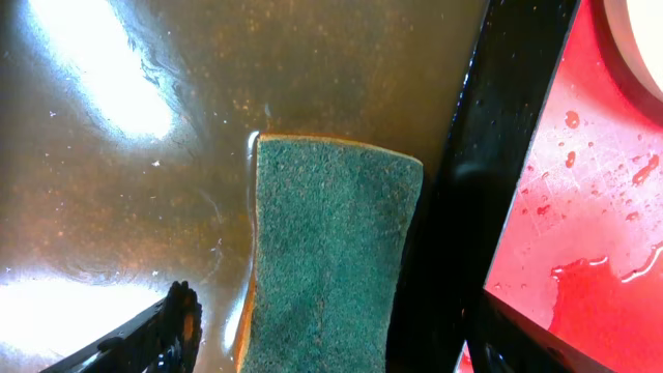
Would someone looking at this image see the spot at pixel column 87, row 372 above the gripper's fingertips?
No.

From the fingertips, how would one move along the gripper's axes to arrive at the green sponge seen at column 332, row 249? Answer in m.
0.001m to the right, 0.009m up and 0.015m forward, gripper frame.

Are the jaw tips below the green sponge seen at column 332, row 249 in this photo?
Yes.

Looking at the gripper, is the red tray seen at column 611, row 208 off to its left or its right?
Should be right.

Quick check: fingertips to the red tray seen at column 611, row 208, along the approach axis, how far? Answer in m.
Around 0.062m to go.

